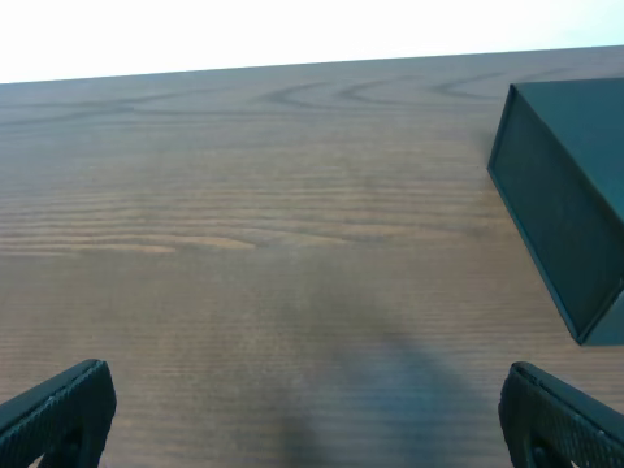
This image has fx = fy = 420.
> Estimate how far from the lens the container seen at x=612, y=209 is. Report lengths in inches. Digits only.
8.5
> Going by depth from the camera, is point x=225, y=352 the nearer one relative to point x=187, y=239?
Yes
> Camera distance of point x=443, y=247 in inches? Digits only.
12.5
> Tell me which of point x=319, y=65 and point x=170, y=216 is more distant from the lens.
point x=319, y=65
> Guess how far point x=536, y=397 is from the lens. Report lengths in inches. Digits only.
3.2
> What's the 3D distance the container seen at x=612, y=209 to point x=525, y=120 in inches? Digits only.
4.4
